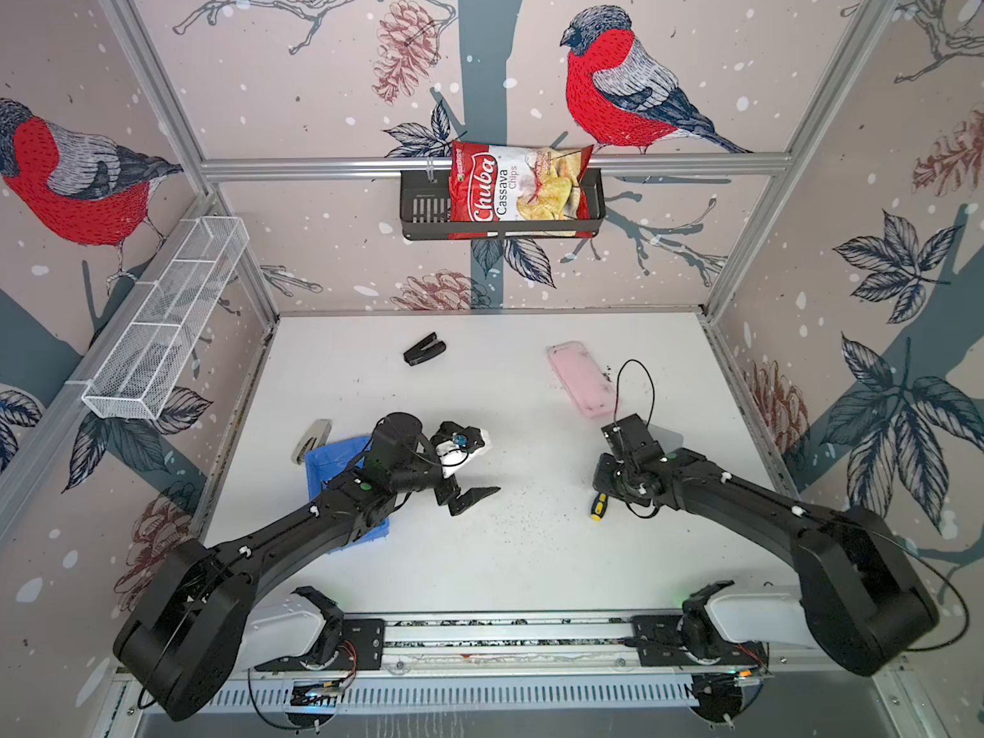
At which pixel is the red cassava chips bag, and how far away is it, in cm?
(489, 183), 89.2 cm
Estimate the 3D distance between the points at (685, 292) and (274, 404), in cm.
107.0
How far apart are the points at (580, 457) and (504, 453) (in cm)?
15.7
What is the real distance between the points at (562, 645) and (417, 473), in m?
0.382
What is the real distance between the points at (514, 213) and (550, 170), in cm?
10.1
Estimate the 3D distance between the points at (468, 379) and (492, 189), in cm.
43.5
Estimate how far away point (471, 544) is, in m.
0.857
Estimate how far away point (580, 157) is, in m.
0.868
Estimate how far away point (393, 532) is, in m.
0.866
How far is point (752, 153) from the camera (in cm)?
95.1
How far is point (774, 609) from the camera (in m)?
0.527
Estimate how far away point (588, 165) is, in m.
0.883
